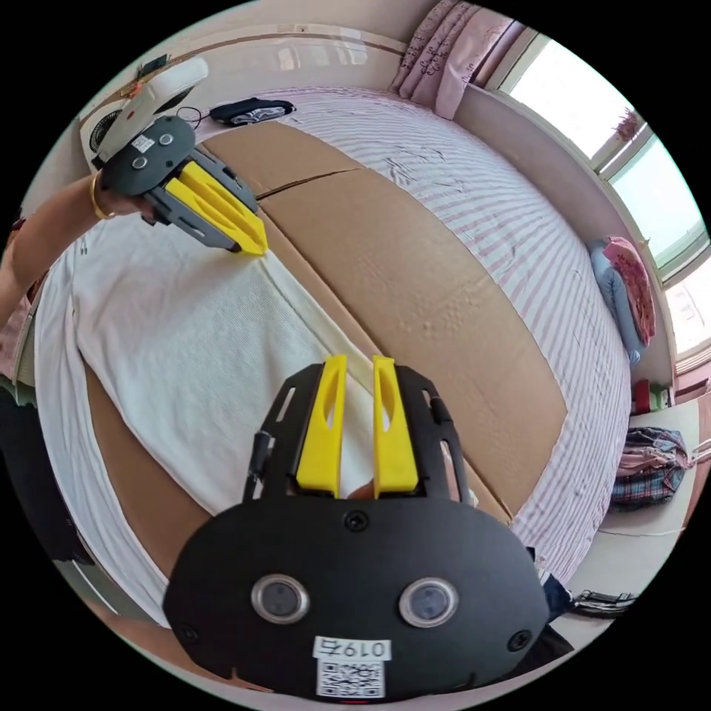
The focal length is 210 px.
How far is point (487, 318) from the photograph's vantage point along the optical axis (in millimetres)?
302

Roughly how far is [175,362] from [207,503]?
0.164 metres

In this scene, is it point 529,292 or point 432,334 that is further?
point 529,292

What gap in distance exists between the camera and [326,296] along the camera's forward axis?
25.1 cm

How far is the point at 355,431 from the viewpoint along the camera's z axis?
211mm

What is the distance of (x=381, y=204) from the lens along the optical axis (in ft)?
1.047

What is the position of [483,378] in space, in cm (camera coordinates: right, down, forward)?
(18.3, 2.7, 27.2)

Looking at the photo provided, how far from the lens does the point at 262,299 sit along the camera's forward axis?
0.225 meters

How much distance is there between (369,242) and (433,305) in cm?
13.5

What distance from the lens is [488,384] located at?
272 mm

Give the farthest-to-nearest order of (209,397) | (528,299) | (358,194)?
1. (528,299)
2. (358,194)
3. (209,397)

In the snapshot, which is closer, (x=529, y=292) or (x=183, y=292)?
(x=183, y=292)

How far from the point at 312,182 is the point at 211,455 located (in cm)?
45.9

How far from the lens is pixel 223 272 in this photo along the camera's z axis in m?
0.221

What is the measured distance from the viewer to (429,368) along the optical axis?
0.256 meters

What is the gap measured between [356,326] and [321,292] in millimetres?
64

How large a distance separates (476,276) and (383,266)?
0.594 feet

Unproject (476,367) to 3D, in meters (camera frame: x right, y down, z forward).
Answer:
(0.170, 0.012, 0.273)

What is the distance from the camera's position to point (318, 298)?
247 millimetres

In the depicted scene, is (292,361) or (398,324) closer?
(292,361)

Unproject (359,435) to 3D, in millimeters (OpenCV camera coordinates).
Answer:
(1, 80, 211)

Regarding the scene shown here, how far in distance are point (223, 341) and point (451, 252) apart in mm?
378

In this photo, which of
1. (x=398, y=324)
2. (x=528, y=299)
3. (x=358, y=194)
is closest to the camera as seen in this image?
(x=398, y=324)
